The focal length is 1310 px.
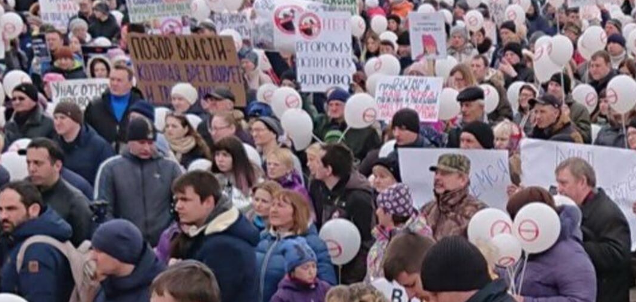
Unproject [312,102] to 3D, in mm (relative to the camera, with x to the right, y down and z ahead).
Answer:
(-49, -448, 12057)

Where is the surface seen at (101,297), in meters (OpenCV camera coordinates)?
(-0.87, 0.59, 5.35)

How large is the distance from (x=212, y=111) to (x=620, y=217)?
4.34 metres

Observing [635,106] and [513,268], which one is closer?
[513,268]

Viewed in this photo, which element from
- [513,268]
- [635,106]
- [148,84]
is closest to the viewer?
[513,268]

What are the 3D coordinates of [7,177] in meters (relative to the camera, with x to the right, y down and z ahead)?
(-1.79, 0.15, 7.69)

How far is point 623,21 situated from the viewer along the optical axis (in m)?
16.0

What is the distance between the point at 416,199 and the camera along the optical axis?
787 cm

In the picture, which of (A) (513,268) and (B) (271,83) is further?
(B) (271,83)

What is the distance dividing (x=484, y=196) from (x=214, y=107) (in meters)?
2.95

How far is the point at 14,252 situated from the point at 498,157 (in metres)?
2.98

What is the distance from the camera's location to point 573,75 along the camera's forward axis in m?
13.3

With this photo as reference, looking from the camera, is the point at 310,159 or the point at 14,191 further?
the point at 310,159

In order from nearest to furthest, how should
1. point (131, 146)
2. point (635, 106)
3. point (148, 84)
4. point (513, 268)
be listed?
point (513, 268) < point (131, 146) < point (635, 106) < point (148, 84)

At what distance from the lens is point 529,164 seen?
26.9 ft

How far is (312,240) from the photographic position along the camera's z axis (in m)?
6.36

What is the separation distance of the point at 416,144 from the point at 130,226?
11.8ft

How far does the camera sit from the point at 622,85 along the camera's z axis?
29.6 feet

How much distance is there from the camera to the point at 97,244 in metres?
5.21

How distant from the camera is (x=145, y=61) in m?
11.5

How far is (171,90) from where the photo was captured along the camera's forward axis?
36.4 feet

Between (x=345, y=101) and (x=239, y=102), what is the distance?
48.6 inches

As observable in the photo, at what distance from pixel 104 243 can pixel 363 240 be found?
2.48 m
